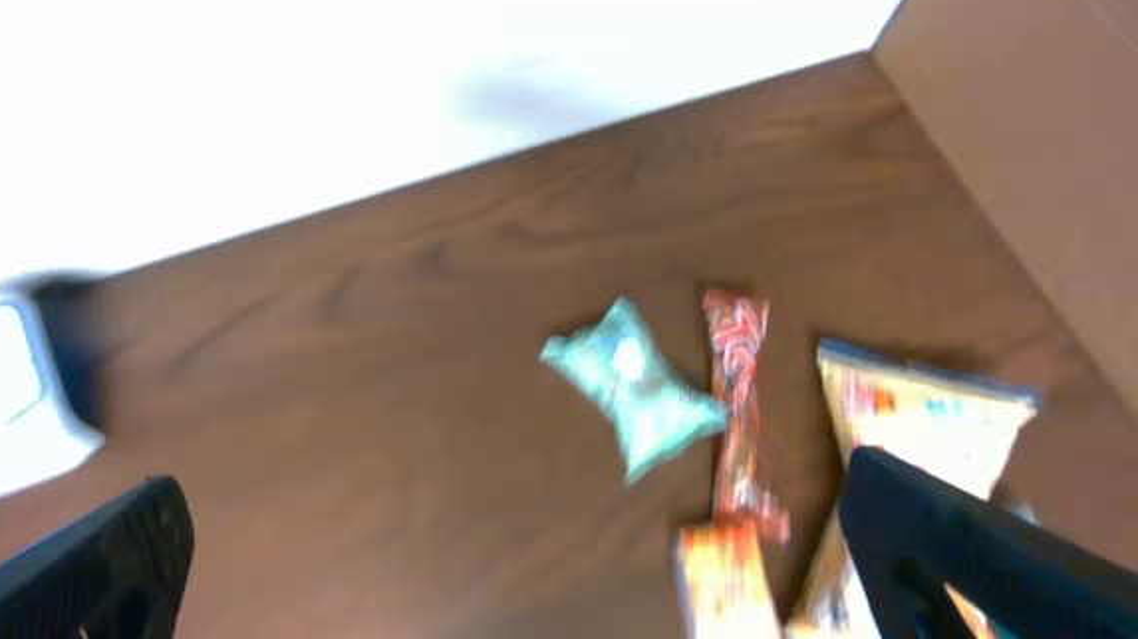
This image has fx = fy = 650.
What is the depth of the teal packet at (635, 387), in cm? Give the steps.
True size ≈ 11.0 cm
Edges: (593, 325), (680, 452)
Size in pixels = √((680 - 593)² + (452 - 325)²) = 154 px
Distance = focal length × true size / size in pixels = 650 × 11.0 / 154 = 46.4 cm
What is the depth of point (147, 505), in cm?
8.1
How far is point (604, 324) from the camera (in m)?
0.504
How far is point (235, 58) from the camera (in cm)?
38.7
